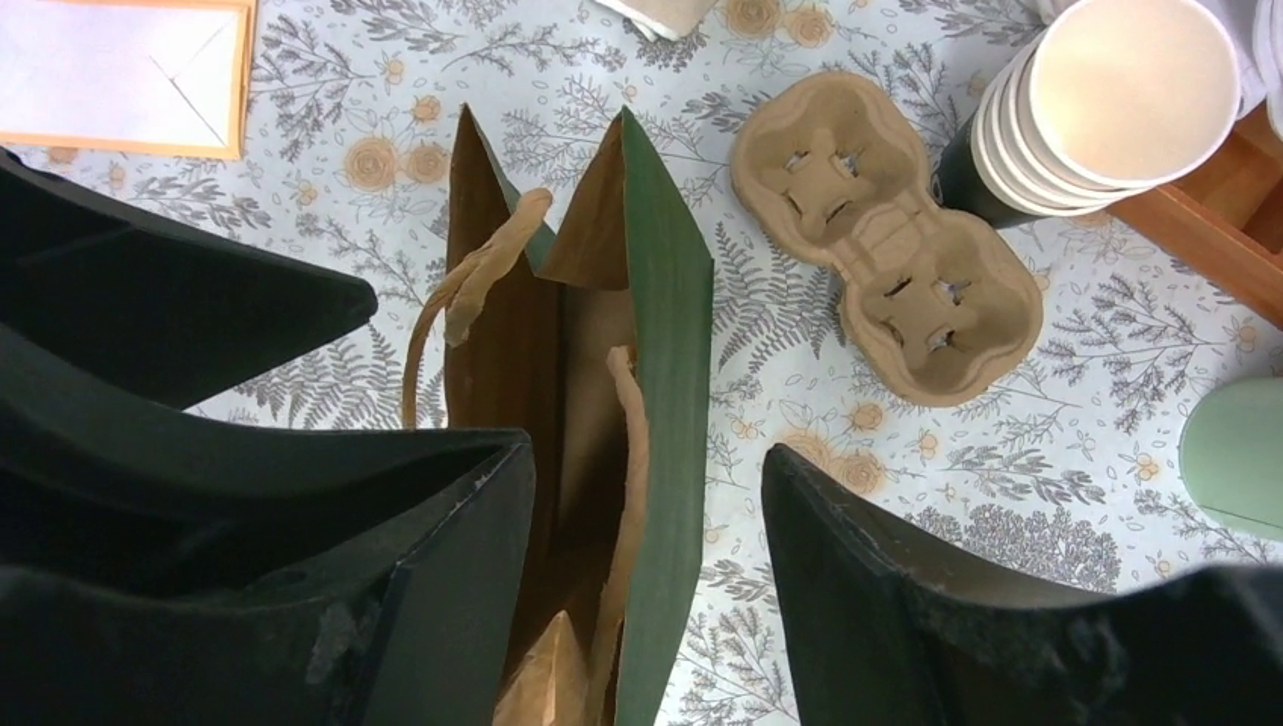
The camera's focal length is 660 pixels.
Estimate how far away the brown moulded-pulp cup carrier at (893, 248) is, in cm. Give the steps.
Actual size ≈ 21.3 cm
Edges: (776, 98), (996, 378)
Apparent size = √((996 - 776)² + (378 - 98)²) = 356 px
Distance from the camera = focal length · actual size / apparent size = 660 · 21.3 / 356 = 39.5 cm
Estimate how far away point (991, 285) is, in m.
0.397
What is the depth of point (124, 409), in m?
0.076
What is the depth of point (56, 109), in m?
0.474
